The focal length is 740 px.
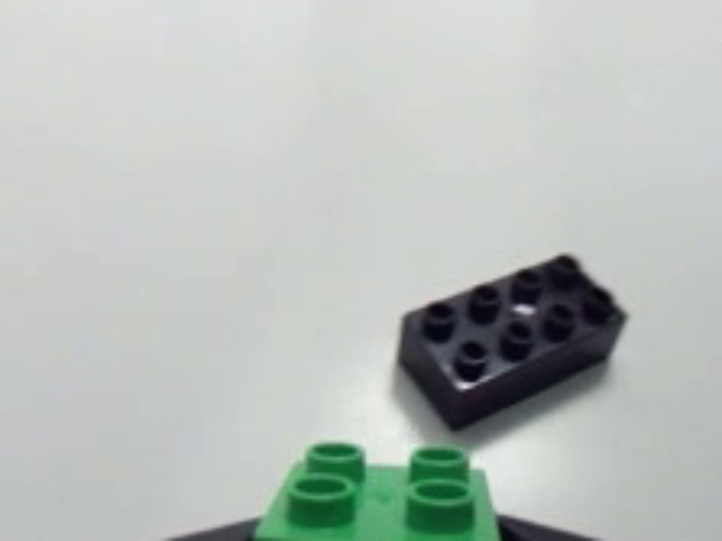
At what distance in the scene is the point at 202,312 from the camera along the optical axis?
0.229 m

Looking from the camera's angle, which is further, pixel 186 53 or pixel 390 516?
pixel 186 53

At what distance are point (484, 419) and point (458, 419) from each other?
0.011 metres

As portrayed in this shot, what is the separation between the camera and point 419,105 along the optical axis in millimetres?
333

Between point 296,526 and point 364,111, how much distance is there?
255mm

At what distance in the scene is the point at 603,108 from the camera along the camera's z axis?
1.136 feet

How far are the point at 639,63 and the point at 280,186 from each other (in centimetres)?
23.9

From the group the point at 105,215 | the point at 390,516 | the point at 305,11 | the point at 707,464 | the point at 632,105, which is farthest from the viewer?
the point at 305,11

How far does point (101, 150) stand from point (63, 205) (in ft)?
0.125

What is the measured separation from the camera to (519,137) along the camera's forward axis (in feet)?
1.042

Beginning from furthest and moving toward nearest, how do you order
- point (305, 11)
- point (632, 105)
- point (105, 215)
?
point (305, 11)
point (632, 105)
point (105, 215)

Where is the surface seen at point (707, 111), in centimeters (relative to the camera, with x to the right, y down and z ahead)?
(18.4, -8.8, 35.9)

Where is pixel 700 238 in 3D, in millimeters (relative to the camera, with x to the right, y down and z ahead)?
(137, -15, 275)

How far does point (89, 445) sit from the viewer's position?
19.0 centimetres

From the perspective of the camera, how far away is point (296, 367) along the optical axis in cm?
21.5

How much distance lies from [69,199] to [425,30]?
0.221 meters

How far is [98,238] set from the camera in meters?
0.253

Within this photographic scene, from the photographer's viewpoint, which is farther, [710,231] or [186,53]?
[186,53]

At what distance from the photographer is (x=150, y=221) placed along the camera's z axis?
0.260 meters

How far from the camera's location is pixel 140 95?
32.8 cm

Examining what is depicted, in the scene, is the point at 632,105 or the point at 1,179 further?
the point at 632,105

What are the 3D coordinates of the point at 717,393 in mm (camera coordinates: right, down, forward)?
(116, 38, 217)

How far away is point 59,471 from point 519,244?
17.3cm
